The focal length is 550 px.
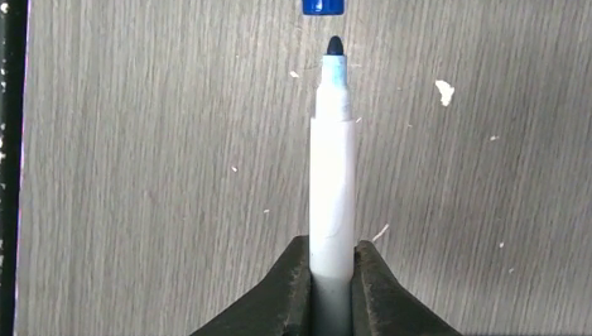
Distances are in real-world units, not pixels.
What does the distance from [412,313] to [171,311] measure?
19.7 centimetres

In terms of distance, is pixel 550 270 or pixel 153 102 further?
pixel 153 102

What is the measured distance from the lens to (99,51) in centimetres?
25.5

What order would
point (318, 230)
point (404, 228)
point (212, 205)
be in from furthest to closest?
1. point (212, 205)
2. point (404, 228)
3. point (318, 230)

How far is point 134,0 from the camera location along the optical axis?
24.7 centimetres

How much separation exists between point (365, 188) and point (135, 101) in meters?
0.111

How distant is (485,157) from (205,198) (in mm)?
125

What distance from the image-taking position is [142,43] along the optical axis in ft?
0.817

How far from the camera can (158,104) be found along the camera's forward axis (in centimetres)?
25.1

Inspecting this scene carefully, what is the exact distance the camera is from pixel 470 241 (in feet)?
0.738

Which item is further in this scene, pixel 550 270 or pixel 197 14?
pixel 197 14

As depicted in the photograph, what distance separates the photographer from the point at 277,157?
9.48 inches

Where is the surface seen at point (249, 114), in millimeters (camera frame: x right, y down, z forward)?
(-20, -23, 241)

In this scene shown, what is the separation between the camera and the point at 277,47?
23.4 cm

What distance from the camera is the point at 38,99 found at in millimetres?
266

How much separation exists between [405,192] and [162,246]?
117 mm

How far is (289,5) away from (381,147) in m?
0.070

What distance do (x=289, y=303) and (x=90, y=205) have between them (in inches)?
7.68

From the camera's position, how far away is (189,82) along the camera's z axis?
0.246 metres

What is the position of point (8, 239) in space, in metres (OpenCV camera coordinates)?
(-0.143, 0.036, 0.284)

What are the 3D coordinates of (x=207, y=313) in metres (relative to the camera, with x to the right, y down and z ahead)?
(-0.041, 0.069, 0.261)

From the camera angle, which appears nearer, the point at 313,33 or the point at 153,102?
the point at 313,33

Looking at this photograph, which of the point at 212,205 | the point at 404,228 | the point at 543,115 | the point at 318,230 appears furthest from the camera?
the point at 212,205
